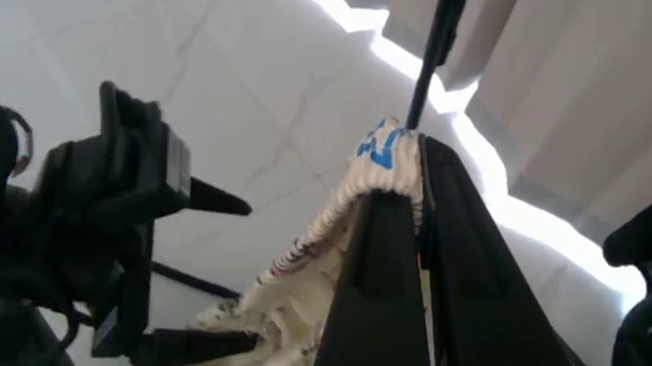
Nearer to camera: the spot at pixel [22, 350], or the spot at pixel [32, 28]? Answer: the spot at pixel [22, 350]
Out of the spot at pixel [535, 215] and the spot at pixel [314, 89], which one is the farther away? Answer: The spot at pixel [314, 89] is the farther one.
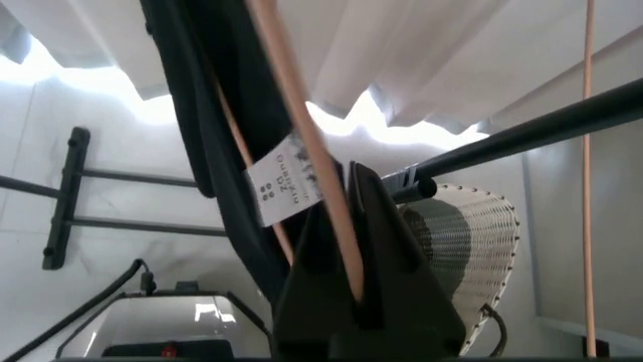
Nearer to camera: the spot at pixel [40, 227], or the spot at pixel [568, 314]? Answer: the spot at pixel [40, 227]
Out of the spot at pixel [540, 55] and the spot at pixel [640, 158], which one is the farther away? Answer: The spot at pixel [640, 158] is the farther one.
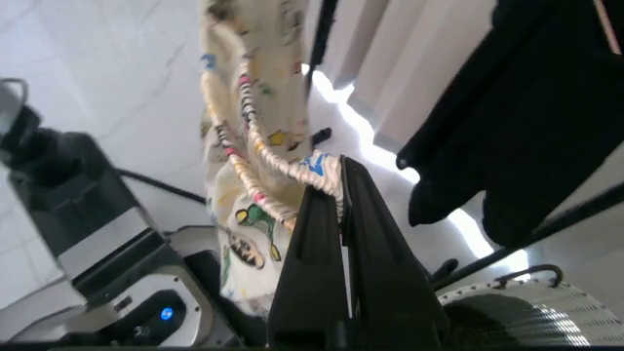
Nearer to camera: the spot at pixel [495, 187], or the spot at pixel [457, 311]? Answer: the spot at pixel [495, 187]
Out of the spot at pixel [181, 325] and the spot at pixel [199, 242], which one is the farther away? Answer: The spot at pixel [199, 242] is the farther one.
